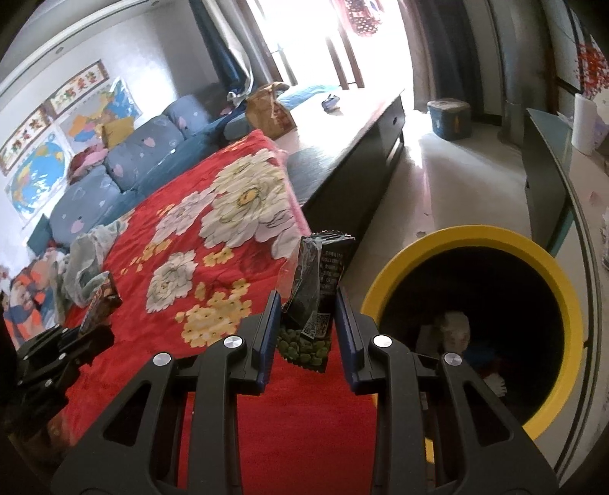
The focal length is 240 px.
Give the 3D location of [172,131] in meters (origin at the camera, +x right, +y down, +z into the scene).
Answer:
(-1.543, -1.349, 2.197)

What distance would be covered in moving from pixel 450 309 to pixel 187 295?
0.384m

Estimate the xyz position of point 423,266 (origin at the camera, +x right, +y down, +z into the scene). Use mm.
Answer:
(146, 24, 264)

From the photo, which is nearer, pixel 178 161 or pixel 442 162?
pixel 442 162

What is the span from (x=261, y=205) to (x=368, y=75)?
8.107 ft

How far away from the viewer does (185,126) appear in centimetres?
228.1

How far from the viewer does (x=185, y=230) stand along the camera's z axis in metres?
0.366

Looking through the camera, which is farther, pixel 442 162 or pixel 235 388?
pixel 442 162

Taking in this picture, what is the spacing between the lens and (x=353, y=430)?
0.360 feet

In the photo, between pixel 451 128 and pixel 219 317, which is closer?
pixel 219 317

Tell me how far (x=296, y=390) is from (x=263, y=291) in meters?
0.100

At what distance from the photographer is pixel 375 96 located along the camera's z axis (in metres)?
1.113

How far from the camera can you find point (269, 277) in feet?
0.748

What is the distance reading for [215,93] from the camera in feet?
7.896

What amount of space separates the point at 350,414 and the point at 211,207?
1.187ft

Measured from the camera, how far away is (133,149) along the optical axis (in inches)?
75.38

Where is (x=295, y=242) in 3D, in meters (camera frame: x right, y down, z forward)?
(-0.009, -0.005, 0.243)

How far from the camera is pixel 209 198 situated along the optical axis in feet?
1.345

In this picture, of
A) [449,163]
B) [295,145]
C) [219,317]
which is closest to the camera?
[219,317]

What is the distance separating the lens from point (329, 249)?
12.1 centimetres

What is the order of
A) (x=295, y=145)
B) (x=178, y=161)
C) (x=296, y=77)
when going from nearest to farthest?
(x=295, y=145), (x=178, y=161), (x=296, y=77)

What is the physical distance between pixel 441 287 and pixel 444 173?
110.9 cm

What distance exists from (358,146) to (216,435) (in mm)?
838
